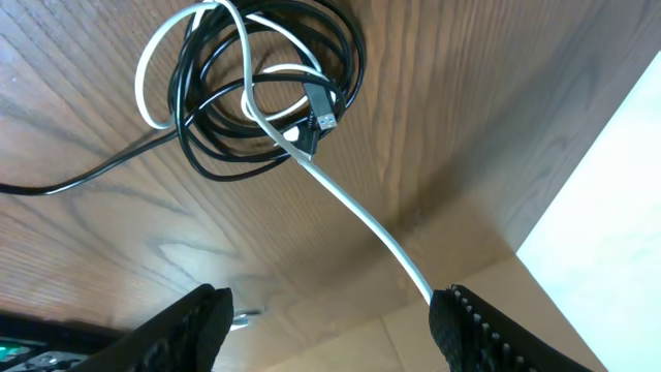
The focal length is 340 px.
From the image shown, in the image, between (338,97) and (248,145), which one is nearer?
(338,97)

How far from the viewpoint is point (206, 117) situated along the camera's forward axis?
225 millimetres

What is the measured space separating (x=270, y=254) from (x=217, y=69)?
259mm

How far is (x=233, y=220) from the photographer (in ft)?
1.092

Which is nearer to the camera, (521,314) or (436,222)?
(436,222)

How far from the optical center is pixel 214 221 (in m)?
0.322

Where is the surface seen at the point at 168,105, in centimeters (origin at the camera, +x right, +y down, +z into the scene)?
(-10.3, -5.1, 21.0)

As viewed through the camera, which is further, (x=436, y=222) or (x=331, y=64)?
(x=436, y=222)

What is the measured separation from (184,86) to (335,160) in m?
0.157

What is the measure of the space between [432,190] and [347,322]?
52.5cm

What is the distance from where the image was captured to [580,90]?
37.8cm

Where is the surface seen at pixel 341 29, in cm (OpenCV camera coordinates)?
(0.5, -10.1, 21.5)

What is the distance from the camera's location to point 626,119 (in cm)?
44.6

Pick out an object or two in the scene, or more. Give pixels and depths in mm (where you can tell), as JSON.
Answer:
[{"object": "white cable", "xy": [355, 209]}, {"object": "flat metal plug", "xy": [323, 112], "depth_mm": 232}, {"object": "black cables", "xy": [191, 145]}]

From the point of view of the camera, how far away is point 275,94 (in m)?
0.236

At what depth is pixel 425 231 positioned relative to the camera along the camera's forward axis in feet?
1.773

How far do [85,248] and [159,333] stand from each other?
28.4 cm

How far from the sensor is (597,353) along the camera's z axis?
74.8 cm
